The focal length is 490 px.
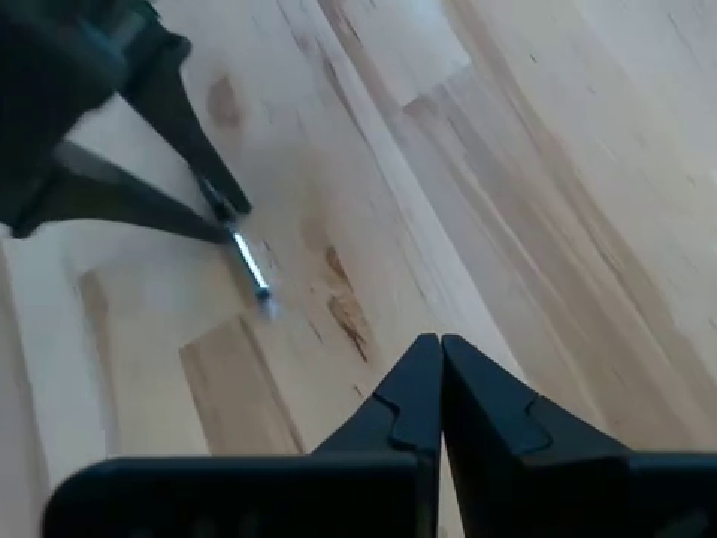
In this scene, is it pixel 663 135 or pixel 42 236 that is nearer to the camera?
pixel 663 135

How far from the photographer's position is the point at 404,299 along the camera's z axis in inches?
7.40

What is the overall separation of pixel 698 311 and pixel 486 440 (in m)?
0.12

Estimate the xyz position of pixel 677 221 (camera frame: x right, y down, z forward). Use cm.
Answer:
(10.8, -1.6, 15.5)

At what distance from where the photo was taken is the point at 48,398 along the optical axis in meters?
0.25

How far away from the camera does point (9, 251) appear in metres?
0.28

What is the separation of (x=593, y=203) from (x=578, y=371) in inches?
2.34

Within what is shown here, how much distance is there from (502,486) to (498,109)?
16.0 cm

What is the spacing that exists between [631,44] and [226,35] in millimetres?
191

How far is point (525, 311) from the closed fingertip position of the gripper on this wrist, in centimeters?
7.3

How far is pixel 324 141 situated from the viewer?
8.53 inches

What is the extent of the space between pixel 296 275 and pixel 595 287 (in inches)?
4.66

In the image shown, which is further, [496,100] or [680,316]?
[496,100]

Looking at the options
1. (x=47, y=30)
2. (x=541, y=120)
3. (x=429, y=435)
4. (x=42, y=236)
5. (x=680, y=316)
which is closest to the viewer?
(x=429, y=435)

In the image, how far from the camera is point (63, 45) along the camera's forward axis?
0.12 meters

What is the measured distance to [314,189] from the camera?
0.702ft

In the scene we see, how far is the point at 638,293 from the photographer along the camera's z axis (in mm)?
156

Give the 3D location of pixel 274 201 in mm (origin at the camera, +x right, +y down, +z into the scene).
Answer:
(-37, -30, 221)

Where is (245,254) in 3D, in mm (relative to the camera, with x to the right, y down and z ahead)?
(-50, -6, 222)

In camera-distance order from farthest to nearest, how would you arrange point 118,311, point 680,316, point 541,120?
point 118,311, point 541,120, point 680,316

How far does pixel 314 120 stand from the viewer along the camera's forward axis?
22.1cm

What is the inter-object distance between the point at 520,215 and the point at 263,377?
12.3 cm

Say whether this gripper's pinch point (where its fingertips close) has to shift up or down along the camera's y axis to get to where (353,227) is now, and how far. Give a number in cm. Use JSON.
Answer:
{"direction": "up", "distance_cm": 3.6}

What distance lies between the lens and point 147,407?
22.6cm

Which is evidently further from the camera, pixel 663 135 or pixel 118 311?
pixel 118 311

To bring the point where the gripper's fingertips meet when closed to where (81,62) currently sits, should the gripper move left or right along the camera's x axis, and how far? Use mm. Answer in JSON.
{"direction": "left", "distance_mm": 86}

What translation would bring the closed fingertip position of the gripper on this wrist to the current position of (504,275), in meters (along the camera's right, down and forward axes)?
(0.034, -0.016, 0.067)
